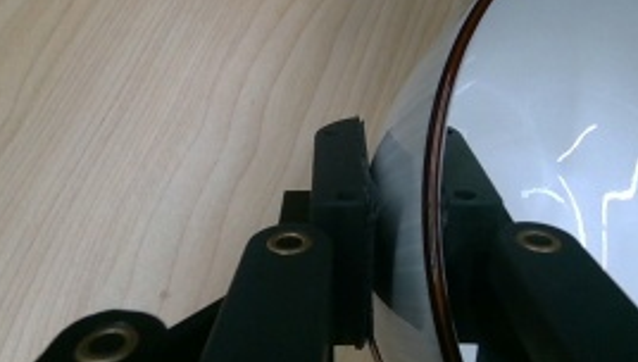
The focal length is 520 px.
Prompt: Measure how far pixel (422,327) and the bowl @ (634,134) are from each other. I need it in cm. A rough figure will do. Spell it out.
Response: thirteen centimetres

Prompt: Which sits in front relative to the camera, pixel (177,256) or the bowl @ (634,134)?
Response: the bowl @ (634,134)

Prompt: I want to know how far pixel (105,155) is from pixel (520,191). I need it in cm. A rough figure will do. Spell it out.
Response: seventeen centimetres

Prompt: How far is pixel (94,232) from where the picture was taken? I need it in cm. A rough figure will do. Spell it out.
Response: twenty-two centimetres

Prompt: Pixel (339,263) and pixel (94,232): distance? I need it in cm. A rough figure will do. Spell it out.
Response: seventeen centimetres

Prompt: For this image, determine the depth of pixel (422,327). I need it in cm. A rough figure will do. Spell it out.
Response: eight centimetres

